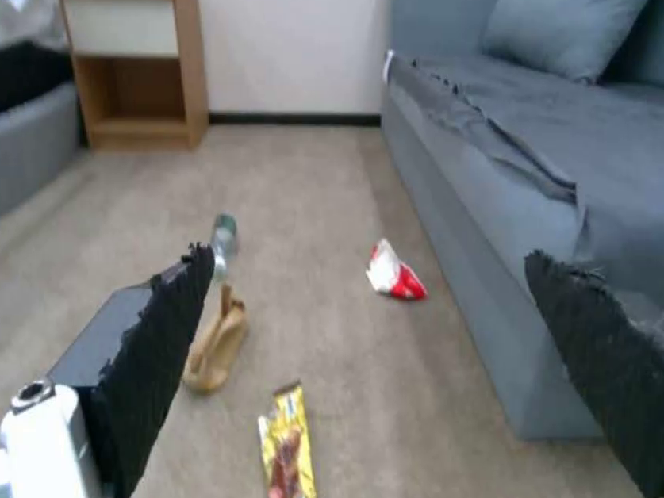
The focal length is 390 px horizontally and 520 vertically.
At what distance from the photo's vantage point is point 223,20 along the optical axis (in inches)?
66.90

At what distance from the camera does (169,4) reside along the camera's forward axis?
1.37 meters

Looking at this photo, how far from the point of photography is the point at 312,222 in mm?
1125

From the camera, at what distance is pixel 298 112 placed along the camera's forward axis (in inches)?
72.25

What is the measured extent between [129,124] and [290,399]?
4.290ft

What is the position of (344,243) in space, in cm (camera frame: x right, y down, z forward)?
(3.7, -1.0, 104.4)

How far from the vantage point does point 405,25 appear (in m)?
1.60

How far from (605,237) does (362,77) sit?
1501 mm

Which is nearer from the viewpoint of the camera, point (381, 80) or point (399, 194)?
point (399, 194)

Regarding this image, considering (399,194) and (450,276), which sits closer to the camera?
(450,276)

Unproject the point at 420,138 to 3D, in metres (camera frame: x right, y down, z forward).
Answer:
(0.245, -0.229, 1.064)

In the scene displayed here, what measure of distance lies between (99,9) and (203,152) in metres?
0.48

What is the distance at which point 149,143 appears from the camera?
153.1cm

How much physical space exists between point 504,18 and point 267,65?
0.99 metres

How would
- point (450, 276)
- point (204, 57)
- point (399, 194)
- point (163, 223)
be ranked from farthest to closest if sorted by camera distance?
point (204, 57) > point (399, 194) > point (163, 223) > point (450, 276)

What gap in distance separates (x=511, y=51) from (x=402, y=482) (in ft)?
4.08

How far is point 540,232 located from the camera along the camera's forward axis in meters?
0.50

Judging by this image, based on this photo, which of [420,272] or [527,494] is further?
[420,272]

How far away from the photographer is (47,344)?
28.71 inches

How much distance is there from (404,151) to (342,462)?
90.8 centimetres

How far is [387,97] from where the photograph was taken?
62.54 inches

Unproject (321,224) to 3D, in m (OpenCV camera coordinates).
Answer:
(-0.027, -0.052, 1.118)

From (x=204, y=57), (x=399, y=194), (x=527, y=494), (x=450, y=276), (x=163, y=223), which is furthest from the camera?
(x=204, y=57)
